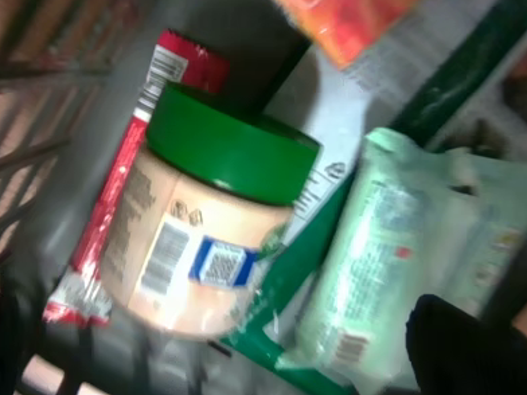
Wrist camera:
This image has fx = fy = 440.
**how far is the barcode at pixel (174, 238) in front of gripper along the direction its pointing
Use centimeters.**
5.2 cm

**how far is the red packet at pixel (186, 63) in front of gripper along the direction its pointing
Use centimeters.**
12.3 cm

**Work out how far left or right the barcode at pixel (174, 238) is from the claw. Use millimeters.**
Left by 12 mm

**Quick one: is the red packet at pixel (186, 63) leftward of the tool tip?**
Yes

